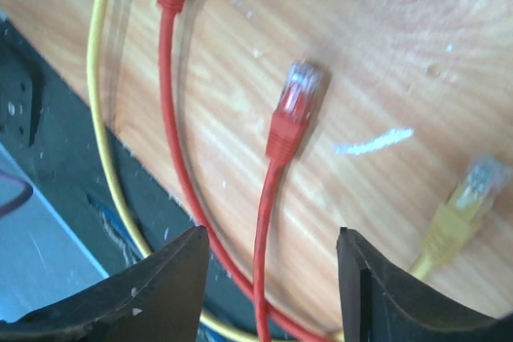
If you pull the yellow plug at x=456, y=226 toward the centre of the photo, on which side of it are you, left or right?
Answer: left
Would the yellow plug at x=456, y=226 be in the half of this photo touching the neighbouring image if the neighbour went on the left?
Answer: no
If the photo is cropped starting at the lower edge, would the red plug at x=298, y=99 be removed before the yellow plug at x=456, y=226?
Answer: no
